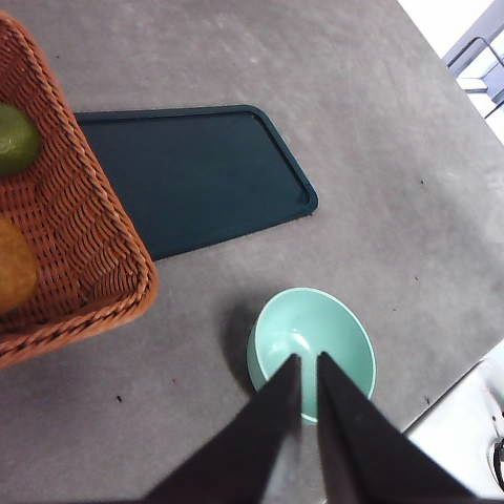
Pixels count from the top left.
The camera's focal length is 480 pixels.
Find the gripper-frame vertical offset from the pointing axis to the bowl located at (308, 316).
Down by 5.7 in.

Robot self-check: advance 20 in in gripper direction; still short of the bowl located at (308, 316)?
No.

